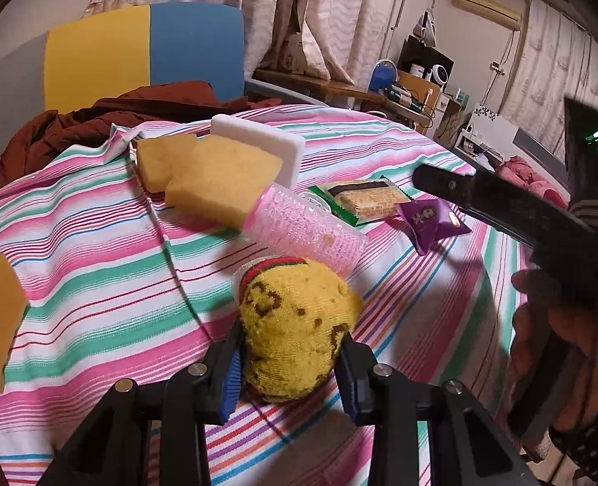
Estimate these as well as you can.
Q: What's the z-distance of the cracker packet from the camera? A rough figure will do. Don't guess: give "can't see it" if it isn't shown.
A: approximately 22 centimeters
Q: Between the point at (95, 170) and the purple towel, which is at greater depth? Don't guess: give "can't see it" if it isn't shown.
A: can't see it
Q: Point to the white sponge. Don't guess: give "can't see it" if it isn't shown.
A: (260, 144)
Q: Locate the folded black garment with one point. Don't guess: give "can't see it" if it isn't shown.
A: can't see it
